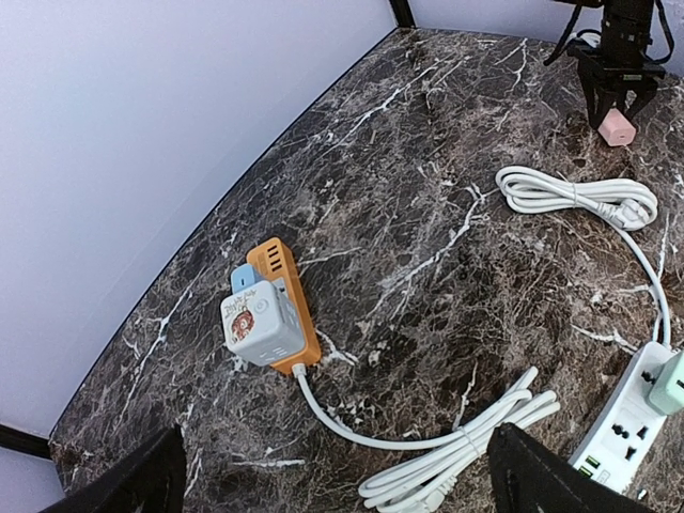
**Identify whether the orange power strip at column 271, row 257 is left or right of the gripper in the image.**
Hmm, left.

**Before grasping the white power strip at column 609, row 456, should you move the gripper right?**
yes

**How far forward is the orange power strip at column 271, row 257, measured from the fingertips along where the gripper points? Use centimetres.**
32.7 centimetres or so.

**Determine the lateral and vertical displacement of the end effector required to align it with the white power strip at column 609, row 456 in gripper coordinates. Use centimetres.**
To center the white power strip at column 609, row 456 on the tool axis, the gripper moves 20.3 centimetres to the right and 12.5 centimetres down.

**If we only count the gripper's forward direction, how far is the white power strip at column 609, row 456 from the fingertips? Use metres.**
Approx. 0.053 metres.

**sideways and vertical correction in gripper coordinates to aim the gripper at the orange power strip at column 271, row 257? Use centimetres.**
It's 7.6 centimetres to the left and 8.5 centimetres down in the gripper's frame.

